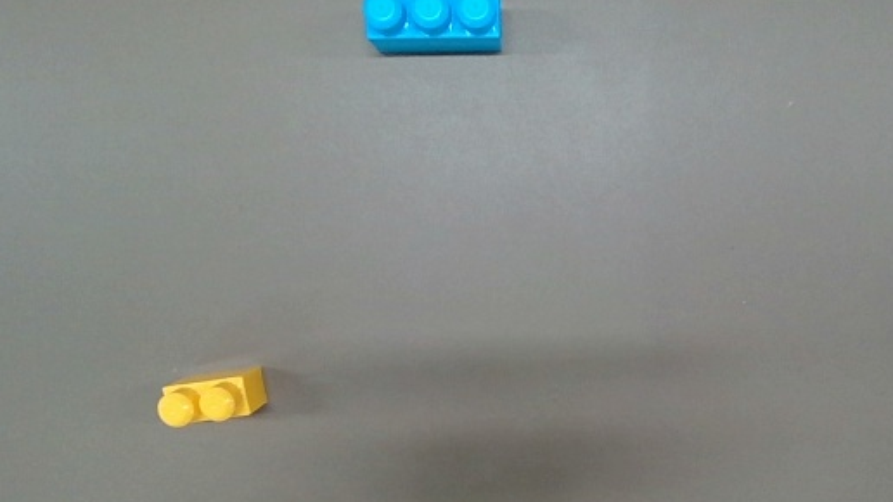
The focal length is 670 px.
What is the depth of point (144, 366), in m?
0.541
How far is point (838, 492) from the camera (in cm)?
57.0
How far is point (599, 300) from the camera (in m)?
0.540
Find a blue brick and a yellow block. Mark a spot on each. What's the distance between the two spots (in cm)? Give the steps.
Blue brick: pixel (428, 19), depth: about 45.7 cm
Yellow block: pixel (217, 397), depth: about 49.4 cm
Difference across the image: about 30.8 cm
Depth difference = 49.4 - 45.7 = 3.7 cm
Total distance = sqrt(difference across the image^2 + depth difference^2) = sqrt(30.8^2 + 3.7^2) = 31.0 cm
